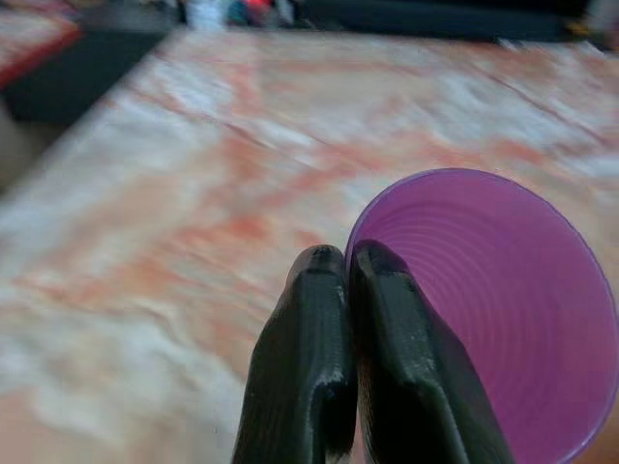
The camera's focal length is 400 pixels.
Out of pixel <195, 399> and the purple cup near <493, 309>, closest to the camera is the purple cup near <493, 309>.
The depth at pixel <271, 169> is 36.5 cm.
Pixel <266, 81> sits 51.8 cm from the camera.
Pixel <466, 287> is at a depth of 13.3 cm.
The camera sees pixel <193, 98> at a depth of 47.0 cm.
